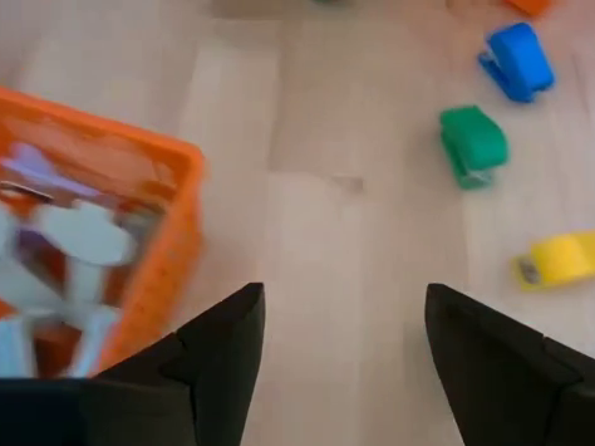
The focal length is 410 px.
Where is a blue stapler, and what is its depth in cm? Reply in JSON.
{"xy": [516, 64], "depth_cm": 20.0}
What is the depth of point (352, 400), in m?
0.16
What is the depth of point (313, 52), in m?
0.23
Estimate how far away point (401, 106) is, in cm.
21.4
